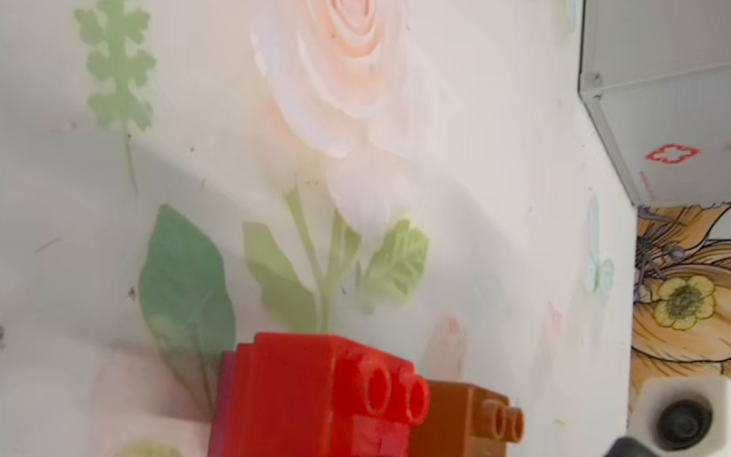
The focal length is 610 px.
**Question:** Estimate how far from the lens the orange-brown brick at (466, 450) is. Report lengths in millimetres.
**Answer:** 165 mm

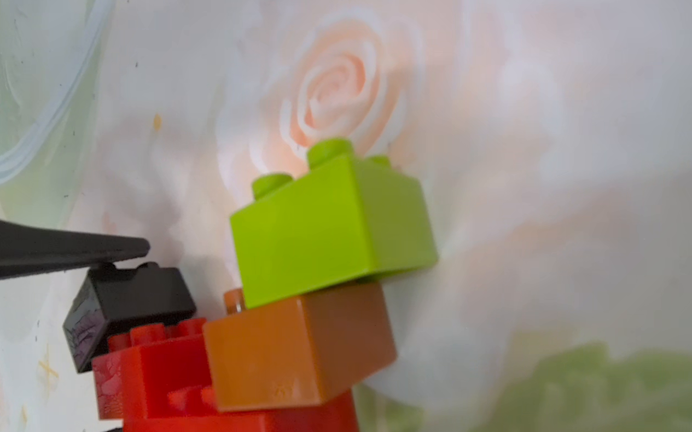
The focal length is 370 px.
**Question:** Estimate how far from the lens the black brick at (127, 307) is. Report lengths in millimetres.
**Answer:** 126 mm

